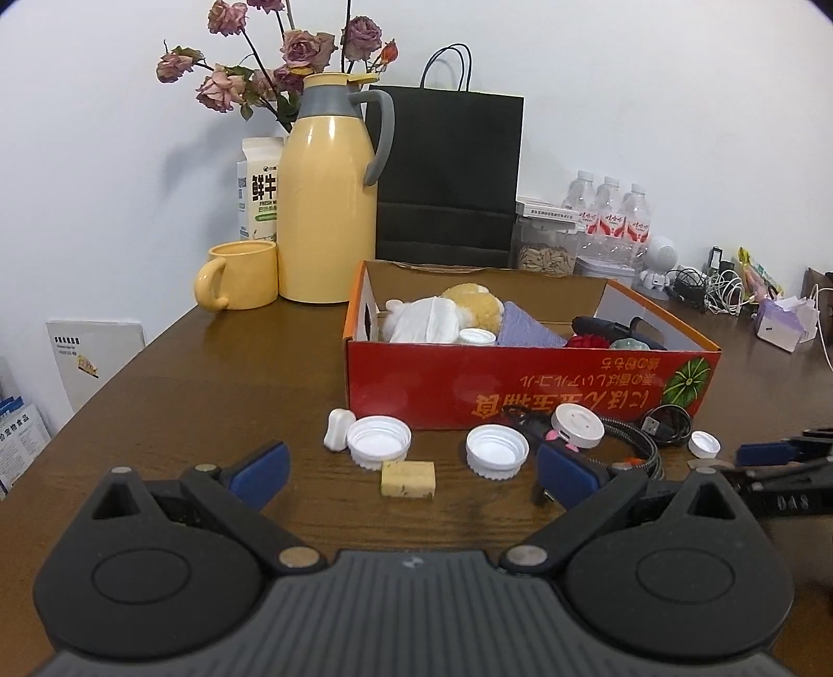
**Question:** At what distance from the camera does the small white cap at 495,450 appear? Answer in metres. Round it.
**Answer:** 0.24

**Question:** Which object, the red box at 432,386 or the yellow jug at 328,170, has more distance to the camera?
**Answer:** yellow jug

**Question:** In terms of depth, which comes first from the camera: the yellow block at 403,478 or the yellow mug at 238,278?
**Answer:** yellow block

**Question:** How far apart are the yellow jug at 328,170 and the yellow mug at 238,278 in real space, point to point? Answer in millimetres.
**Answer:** 175

